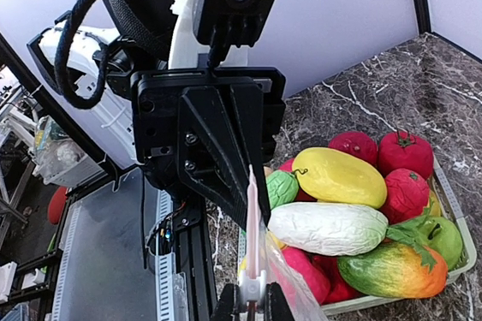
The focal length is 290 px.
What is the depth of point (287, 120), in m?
0.67
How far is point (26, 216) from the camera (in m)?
2.64
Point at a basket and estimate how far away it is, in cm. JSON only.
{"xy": [362, 302], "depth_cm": 27.7}
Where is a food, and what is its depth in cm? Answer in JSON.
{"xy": [338, 176], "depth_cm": 29.7}
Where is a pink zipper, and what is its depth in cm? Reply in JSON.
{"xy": [252, 224], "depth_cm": 11.5}
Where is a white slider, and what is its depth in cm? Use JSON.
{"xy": [252, 283], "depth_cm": 9.1}
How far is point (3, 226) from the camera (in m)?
2.38
